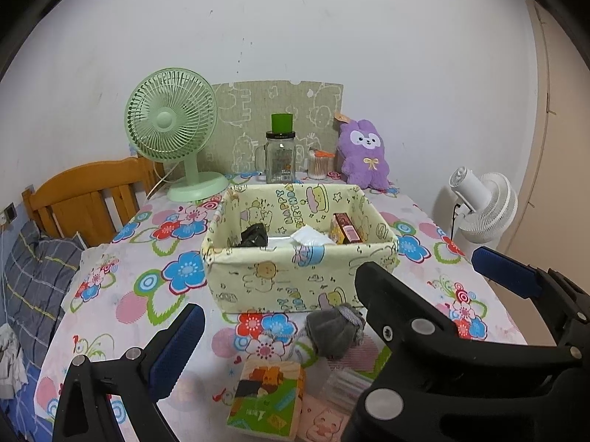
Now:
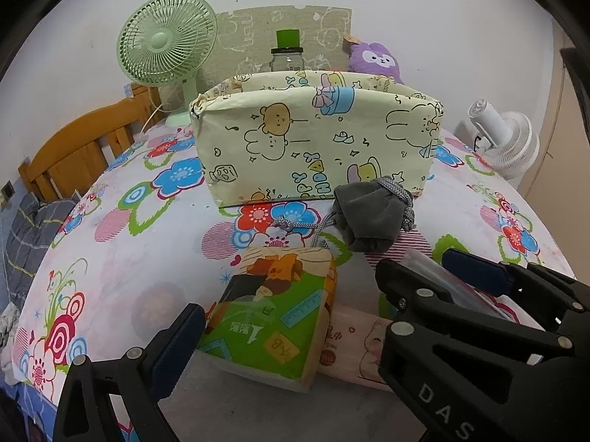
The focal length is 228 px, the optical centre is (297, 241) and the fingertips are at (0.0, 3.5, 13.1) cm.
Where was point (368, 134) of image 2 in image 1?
[335, 274]
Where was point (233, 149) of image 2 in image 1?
[234, 285]
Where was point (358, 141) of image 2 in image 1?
[327, 279]
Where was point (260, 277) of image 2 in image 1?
[258, 382]
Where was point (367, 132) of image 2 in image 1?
[334, 273]
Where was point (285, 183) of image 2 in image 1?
[272, 304]
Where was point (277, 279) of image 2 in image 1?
[269, 384]
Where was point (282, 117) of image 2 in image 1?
[270, 268]
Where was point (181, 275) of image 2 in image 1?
[198, 366]
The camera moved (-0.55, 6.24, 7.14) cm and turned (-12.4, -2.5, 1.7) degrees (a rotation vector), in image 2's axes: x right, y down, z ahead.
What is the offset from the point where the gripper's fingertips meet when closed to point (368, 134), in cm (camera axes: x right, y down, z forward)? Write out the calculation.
Match in image 1: (335, 274)
Lens distortion: too large to triangulate
Depth ≈ 14.7 cm
Right of the camera ≈ 5.2 cm
Down from the camera ≈ -7.8 cm
From the fingertips = (right, down, depth) - fingertips = (5.2, -7.8, 14.7) - (0.0, 3.5, 13.1) = (5.2, -11.3, 1.6) cm
Between the fingers? no
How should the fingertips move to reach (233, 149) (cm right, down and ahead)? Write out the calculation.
Match in image 1: (234, 285)
Lens distortion: too large to triangulate
Depth ≈ 14.6 cm
Right of the camera ≈ -4.5 cm
Down from the camera ≈ -6.4 cm
From the fingertips = (right, down, depth) - fingertips = (-4.5, -6.4, 14.6) - (0.0, 3.5, 13.1) = (-4.5, -9.9, 1.5) cm
Between the fingers? no
